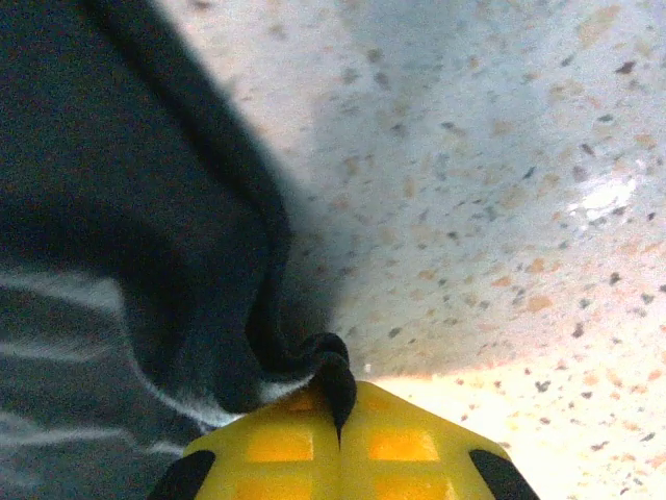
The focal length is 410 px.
The distance from the camera to pixel [84, 452] is 146 mm.
The distance from the camera to pixel [529, 299] is 78 mm.
The distance from the camera to pixel [274, 242] is 82 mm.
The distance from the camera to pixel [11, 314] is 103 mm.
The distance from the camera to pixel [266, 224] is 80 mm.
The distance from the camera to pixel [395, 258] is 79 mm.
